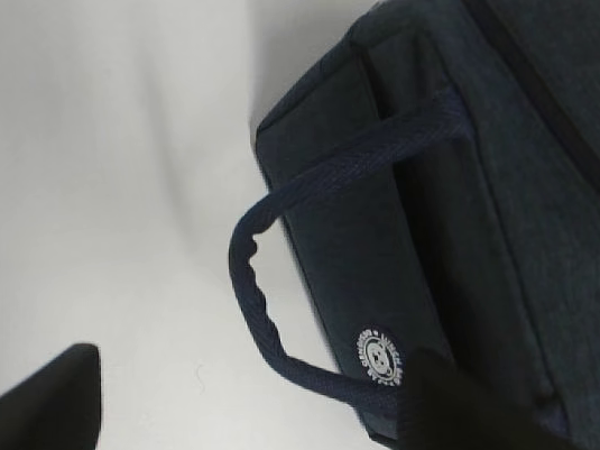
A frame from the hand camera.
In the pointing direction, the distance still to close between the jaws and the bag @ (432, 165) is 106 millimetres.
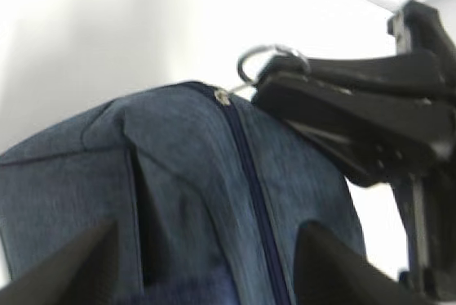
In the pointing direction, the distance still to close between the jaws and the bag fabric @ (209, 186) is 26 millimetres.
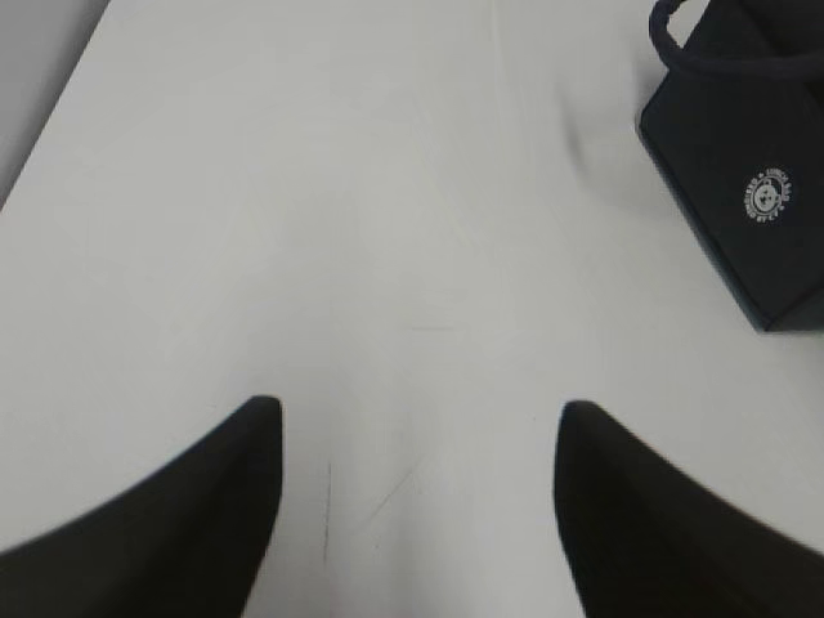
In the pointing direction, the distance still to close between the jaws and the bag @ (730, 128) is 337 millimetres.
